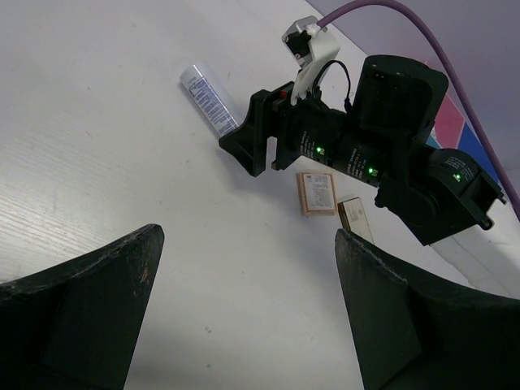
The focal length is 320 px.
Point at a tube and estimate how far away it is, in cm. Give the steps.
Pixel: (209, 99)
Opposite edges: (198, 106), (224, 88)
Size in the image = √((224 − 198)² + (106 − 88)²) = 32 px
Real size ≈ 4.2 cm
Distance from the camera = focal length × real size / size in the image = 320 × 4.2 / 32 = 42.0 cm
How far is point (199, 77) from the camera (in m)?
0.405
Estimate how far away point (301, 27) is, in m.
0.293
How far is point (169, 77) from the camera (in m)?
0.426
